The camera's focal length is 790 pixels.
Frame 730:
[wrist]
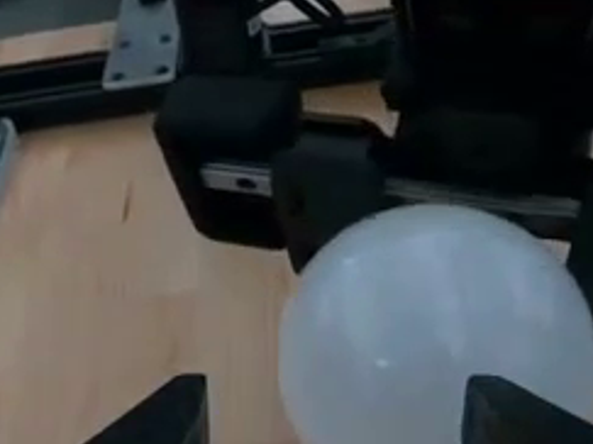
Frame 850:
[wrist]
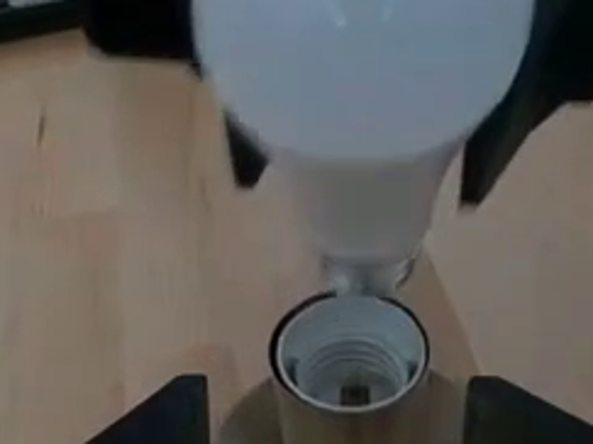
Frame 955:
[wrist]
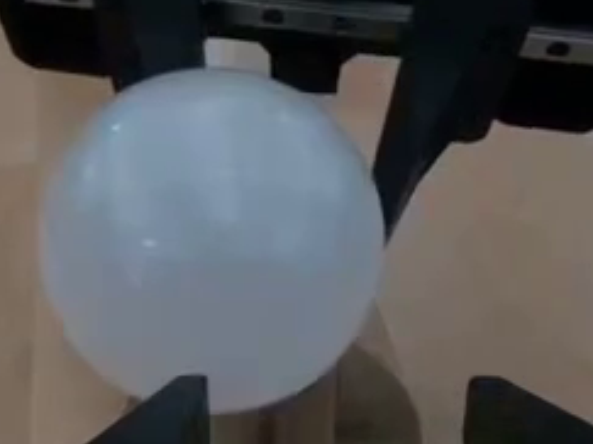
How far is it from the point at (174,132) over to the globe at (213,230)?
0.018 m
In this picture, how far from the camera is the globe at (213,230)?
0.129 m
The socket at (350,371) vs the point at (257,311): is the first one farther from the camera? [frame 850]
no
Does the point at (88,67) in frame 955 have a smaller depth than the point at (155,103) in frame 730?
yes
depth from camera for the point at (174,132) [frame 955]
0.133 m
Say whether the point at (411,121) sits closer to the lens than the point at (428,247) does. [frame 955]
yes
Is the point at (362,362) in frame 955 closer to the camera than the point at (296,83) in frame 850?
no
